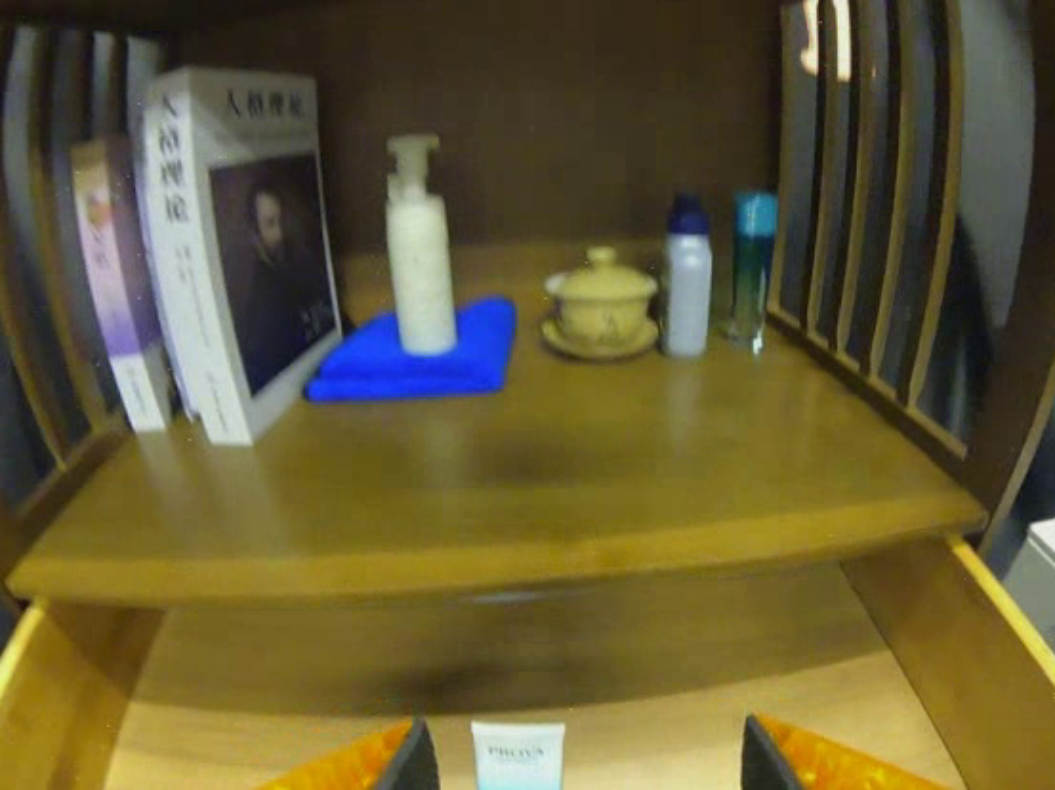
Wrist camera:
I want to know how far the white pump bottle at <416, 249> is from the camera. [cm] 39.4cm, roughly.
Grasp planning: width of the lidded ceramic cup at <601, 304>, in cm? Close to 7.1cm.
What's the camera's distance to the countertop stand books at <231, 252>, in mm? Approximately 303mm.
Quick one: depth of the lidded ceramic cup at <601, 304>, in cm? Roughly 41.3cm.
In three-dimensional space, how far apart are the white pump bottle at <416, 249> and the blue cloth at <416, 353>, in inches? About 3.4in apart.
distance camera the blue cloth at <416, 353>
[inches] The blue cloth at <416, 353> sits about 16.6in away.
